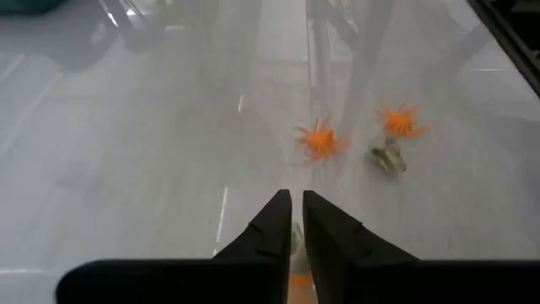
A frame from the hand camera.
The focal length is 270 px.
Which is nearer to us in this shot, the point at [107, 14] or the small grey-tan skull at [387, 158]? Format: JSON
=> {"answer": "small grey-tan skull at [387, 158]"}
What's the range from the camera to the point at [379, 150] (millimetres)? Format: JSON
=> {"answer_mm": 152}
Tell me the distance between the point at [493, 253] and the small grey-tan skull at [387, 158]. Use millimetres. Format: JSON
=> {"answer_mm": 65}
What's the depth of the point at [493, 253] in this frame (millimetres)? Format: JSON
=> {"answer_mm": 128}
Tell me the distance from the viewpoint to the point at [135, 105]. Use millimetres. Format: JSON
=> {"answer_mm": 188}
I'd like the distance from the camera to the point at [72, 192]. Use millimetres. Format: JSON
=> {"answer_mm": 151}
From the camera's viewpoint, is the point at [168, 32] closer in than the point at [33, 182]? Format: JSON
=> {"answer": false}
